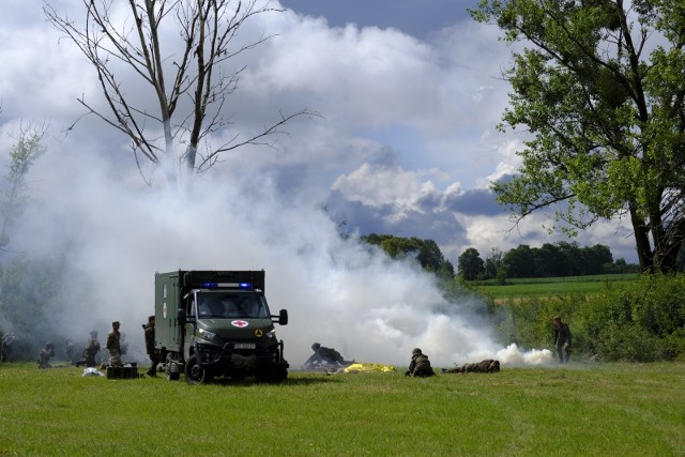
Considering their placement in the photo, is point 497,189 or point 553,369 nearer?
point 553,369

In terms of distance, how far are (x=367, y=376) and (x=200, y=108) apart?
43.5 feet

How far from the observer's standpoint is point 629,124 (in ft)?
123

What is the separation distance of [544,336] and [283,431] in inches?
980

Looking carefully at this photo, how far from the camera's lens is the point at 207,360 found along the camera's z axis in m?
23.0

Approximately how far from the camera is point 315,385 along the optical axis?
22.5 meters

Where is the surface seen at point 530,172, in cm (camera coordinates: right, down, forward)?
(838, -248, 3978)

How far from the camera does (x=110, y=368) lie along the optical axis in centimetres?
2570

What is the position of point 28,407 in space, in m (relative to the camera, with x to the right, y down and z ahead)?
(-6.32, 3.60, 17.94)

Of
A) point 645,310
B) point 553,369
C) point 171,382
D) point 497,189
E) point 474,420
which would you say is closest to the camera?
point 474,420

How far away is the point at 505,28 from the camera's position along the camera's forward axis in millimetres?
40500

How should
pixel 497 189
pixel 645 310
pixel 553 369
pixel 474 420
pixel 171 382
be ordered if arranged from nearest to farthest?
pixel 474 420
pixel 171 382
pixel 553 369
pixel 645 310
pixel 497 189

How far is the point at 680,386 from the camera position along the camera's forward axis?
22156 millimetres

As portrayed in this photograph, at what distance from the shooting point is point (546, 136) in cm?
3953

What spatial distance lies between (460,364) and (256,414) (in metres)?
17.1

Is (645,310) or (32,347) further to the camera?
(32,347)

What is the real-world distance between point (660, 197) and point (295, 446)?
27943 mm

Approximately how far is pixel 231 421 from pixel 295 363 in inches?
730

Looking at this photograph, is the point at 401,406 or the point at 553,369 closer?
the point at 401,406

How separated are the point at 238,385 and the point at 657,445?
1214 cm

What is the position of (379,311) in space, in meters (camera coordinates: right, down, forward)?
(1.54, 3.48, 37.12)

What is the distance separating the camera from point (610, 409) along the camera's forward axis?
17250 mm

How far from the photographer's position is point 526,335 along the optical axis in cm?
3841
